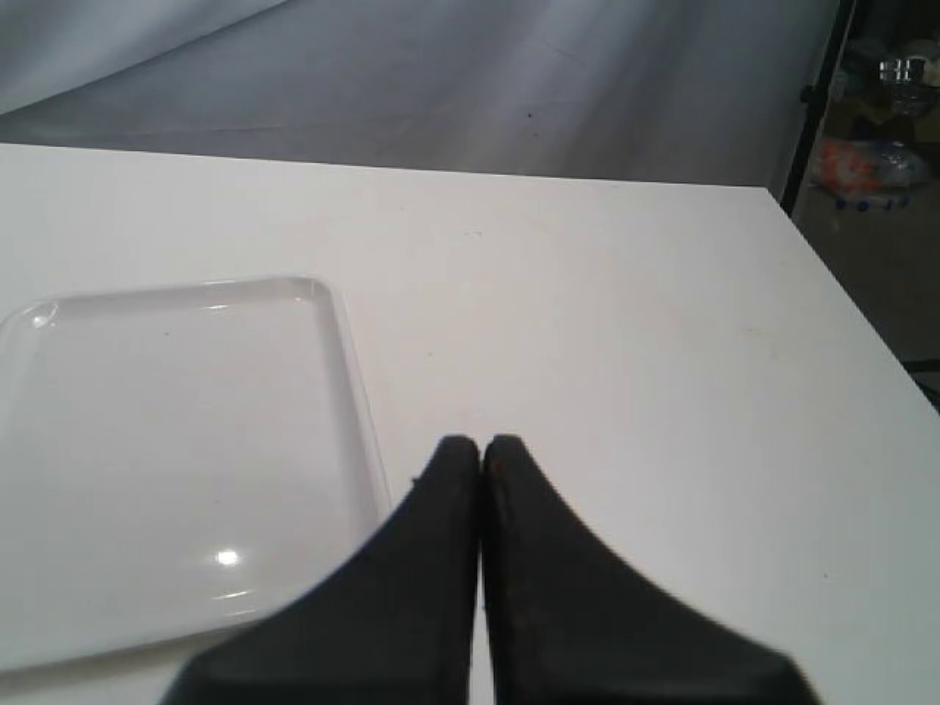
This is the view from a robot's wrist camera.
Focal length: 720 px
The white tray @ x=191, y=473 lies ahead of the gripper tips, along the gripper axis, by 207 millimeters.
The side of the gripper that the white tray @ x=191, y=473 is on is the left.
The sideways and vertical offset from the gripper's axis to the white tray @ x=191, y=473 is 134 millimeters left and 118 millimeters down.
